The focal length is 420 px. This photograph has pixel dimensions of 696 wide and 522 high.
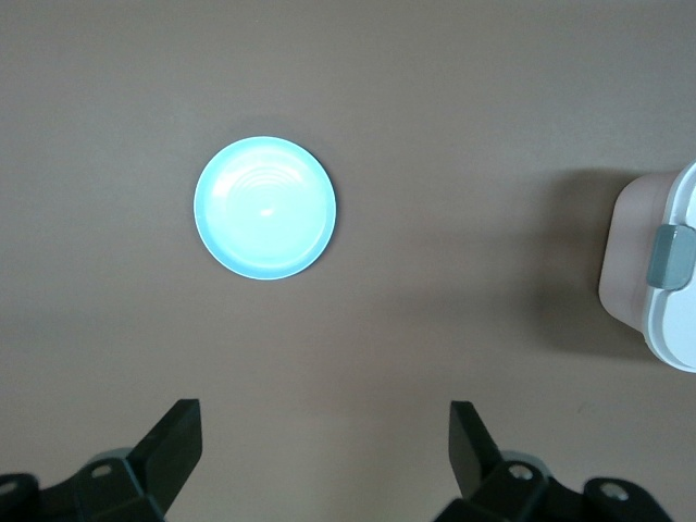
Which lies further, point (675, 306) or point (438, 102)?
point (438, 102)

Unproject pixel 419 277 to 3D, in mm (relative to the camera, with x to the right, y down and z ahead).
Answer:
(93, 17, 578)

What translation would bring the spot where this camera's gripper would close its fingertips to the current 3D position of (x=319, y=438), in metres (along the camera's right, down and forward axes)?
(-0.037, 0.192, 0.452)

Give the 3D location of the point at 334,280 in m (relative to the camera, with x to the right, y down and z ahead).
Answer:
(-0.024, 0.020, 0.580)

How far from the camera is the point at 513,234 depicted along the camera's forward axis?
22.37 inches

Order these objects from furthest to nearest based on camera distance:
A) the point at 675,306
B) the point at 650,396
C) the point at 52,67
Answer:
the point at 650,396 > the point at 52,67 > the point at 675,306

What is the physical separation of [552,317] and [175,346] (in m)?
0.53

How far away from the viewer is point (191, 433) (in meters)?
0.14

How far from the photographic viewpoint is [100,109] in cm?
54.8

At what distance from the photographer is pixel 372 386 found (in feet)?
1.98

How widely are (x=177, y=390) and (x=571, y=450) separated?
0.58 m

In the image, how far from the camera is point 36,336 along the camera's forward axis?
0.60 meters

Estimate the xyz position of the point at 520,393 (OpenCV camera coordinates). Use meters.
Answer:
(0.243, 0.183, 0.603)

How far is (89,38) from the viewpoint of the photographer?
21.06 inches

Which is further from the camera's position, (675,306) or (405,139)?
(405,139)

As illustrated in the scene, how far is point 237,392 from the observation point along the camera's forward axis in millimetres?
607

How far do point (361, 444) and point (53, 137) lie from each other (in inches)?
23.58

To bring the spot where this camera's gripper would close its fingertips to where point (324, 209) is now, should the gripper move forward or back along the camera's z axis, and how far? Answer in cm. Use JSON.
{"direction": "forward", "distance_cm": 39.1}

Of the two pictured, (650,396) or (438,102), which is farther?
(650,396)

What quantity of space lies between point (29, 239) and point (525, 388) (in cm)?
72.6

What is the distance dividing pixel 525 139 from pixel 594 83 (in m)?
0.11

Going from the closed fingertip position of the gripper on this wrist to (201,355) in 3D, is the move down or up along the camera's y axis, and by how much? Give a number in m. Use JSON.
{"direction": "down", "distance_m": 0.065}

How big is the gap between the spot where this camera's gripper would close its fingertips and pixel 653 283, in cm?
41.5

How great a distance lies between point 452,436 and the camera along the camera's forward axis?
14.4 cm

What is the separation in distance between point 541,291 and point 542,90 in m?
0.27

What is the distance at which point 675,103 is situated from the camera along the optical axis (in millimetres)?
540

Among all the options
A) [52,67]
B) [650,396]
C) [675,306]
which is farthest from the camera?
[650,396]
